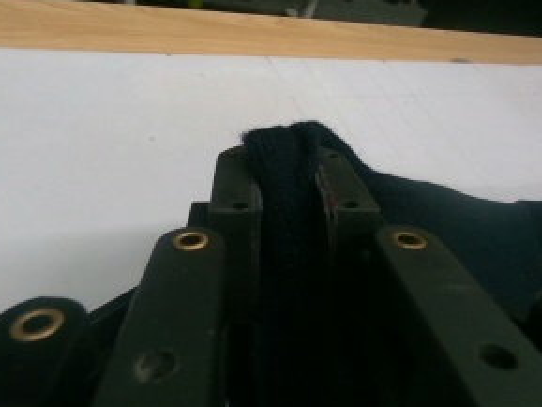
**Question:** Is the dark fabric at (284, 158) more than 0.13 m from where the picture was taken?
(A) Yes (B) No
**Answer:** B

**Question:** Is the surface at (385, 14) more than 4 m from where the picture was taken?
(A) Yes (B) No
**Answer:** B

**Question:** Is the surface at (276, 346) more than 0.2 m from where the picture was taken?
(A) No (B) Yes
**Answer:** A

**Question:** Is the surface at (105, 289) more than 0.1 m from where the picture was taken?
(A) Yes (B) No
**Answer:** A

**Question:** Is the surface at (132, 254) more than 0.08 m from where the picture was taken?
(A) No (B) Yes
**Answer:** B

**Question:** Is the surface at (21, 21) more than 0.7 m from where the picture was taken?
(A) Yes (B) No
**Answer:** B

